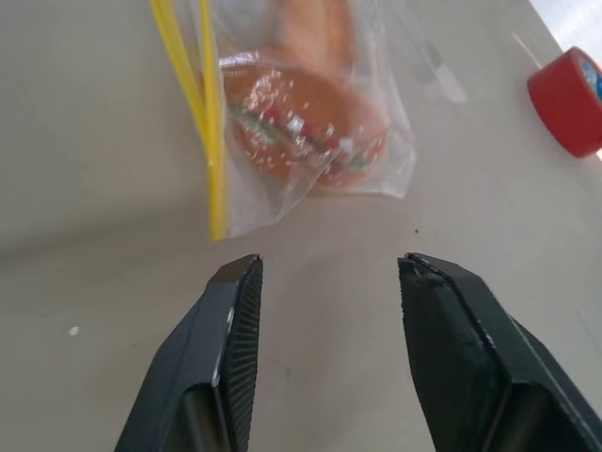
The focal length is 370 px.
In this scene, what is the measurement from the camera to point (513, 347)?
0.197 feet

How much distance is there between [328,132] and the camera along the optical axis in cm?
13.3

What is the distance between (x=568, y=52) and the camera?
0.381 metres

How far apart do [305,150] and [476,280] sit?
7.3cm

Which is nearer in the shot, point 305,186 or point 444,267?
point 444,267

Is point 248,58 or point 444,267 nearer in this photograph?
point 444,267

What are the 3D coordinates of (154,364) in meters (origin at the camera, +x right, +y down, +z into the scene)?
(-0.024, 0.023, 0.062)

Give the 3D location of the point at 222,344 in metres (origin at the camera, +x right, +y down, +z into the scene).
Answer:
(-0.012, 0.020, 0.063)

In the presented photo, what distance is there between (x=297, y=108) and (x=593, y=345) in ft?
0.872

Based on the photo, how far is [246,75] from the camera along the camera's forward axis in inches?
4.97

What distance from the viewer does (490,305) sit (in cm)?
6.7

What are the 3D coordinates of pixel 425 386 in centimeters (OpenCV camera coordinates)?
(2.7, 3.3, 7.7)

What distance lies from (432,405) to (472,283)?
0.025 metres

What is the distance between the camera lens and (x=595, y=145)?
375mm

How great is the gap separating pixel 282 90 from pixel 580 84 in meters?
0.368

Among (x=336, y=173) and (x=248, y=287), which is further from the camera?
(x=336, y=173)

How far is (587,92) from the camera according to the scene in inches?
13.70

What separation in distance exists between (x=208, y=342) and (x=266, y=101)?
3.48 inches

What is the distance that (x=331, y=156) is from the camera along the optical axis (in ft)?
0.435

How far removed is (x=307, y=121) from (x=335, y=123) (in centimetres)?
1.2

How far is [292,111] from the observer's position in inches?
5.01
